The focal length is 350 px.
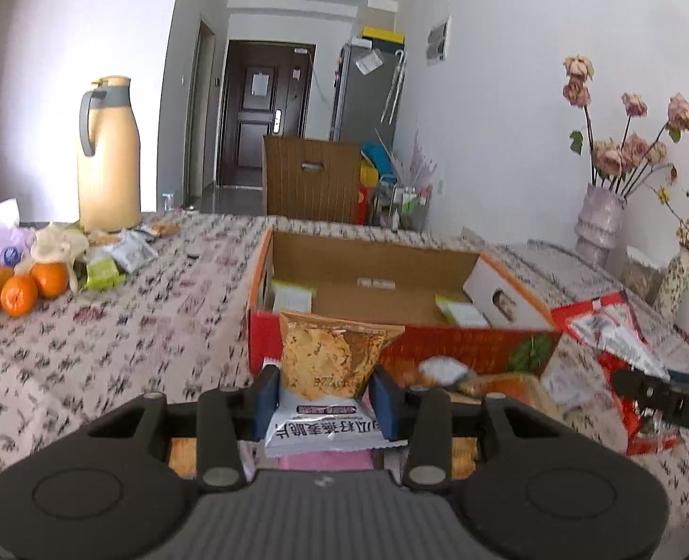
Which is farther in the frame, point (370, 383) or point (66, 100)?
point (66, 100)

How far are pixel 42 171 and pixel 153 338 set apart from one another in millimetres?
3213

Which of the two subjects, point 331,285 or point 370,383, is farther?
point 331,285

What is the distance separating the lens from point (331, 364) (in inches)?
5.16

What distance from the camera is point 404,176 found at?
267.0 cm

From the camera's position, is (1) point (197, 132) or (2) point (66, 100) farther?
(1) point (197, 132)

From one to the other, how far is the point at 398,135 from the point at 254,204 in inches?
67.81

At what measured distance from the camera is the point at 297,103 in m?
4.29

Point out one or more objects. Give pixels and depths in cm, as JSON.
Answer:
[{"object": "cracker packet", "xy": [332, 377], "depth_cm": 13.0}, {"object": "tan thermos jug", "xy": [108, 159], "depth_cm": 51.7}, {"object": "cardboard box", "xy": [454, 343], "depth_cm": 30.6}, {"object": "patterned tablecloth", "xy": [96, 349], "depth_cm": 28.3}]

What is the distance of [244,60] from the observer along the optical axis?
3906mm

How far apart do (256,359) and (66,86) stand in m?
3.20

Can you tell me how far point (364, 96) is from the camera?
2.82 metres

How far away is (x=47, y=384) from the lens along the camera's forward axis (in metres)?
0.22

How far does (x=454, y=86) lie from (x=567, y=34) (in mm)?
1026

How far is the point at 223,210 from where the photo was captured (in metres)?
3.38

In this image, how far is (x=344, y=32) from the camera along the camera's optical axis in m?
3.85

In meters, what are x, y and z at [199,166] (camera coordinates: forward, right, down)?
(3.576, -1.610, -1.282)

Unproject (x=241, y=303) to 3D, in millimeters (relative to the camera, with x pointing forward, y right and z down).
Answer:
(417, -125, 28)
